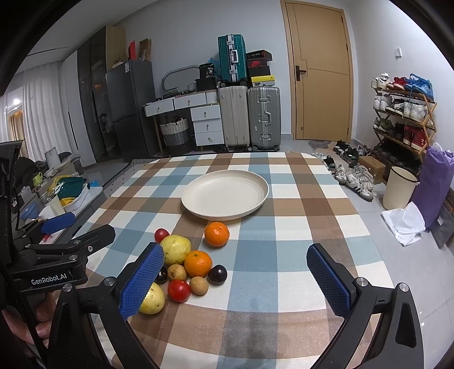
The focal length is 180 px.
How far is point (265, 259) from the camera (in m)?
0.227
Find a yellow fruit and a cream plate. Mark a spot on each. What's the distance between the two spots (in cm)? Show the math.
Yellow fruit: at (177, 246), depth ≈ 21.4 cm
Cream plate: at (223, 195), depth ≈ 36.6 cm
Gap across the image ≈ 8.5 cm
Depth gap = 36.6 − 21.4 = 15.2 cm
Straight-line distance = √(gap across the image² + depth gap²) = √(8.5² + 15.2²) = 17.4 cm
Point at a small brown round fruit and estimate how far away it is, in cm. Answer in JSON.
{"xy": [199, 285], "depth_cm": 18.6}
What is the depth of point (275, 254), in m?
0.232
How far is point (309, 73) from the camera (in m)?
1.621
